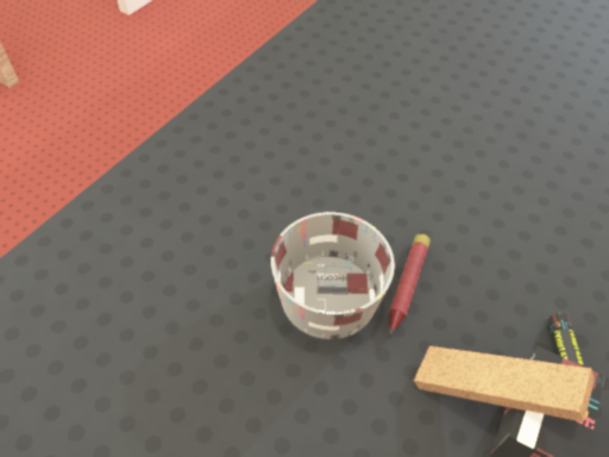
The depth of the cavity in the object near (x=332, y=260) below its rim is 2.7 in.
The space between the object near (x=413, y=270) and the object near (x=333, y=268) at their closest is 0.6 in.
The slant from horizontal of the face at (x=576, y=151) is 0 deg.
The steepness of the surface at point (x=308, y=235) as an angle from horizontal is 83 deg.
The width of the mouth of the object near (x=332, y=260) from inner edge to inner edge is 4.7 in.
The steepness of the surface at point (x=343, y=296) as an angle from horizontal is 0 deg.
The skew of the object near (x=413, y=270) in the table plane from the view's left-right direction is 68 deg.
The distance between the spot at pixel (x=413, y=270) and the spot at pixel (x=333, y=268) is 3.6 in.
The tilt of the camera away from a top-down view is 37 deg.
